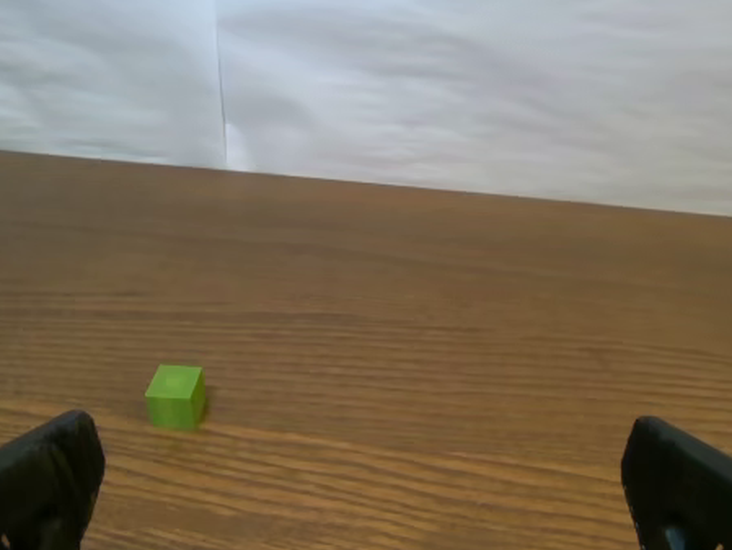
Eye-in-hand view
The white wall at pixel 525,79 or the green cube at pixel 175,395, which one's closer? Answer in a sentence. The green cube is closer.
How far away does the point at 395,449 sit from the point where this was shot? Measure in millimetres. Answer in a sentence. It's about 308mm away.
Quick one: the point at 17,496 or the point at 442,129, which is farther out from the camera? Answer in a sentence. I'd go with the point at 442,129.
